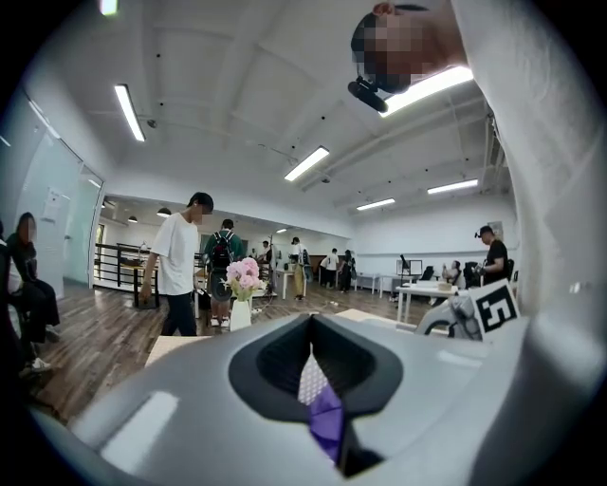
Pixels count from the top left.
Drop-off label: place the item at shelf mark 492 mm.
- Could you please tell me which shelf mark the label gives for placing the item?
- The label gives a shelf mark of 492 mm.
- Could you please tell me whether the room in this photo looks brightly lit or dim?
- The room looks brightly lit, with several long ceiling lights switched on.
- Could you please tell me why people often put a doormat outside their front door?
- People use a doormat to wipe dirt and moisture off their shoes before going inside.
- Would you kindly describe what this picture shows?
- It shows a wide, fisheye view of a large room with a wooden floor, where several people are standing, walking or sitting among tables, with pink flowers in a white vase near the middle.
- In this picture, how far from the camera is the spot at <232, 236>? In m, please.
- about 1.86 m
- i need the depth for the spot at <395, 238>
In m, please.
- about 4.26 m
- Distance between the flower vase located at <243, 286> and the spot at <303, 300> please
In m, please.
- about 3.22 m
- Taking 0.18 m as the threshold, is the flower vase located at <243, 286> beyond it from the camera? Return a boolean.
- true
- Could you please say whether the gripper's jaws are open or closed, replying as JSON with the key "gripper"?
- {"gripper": "closed"}
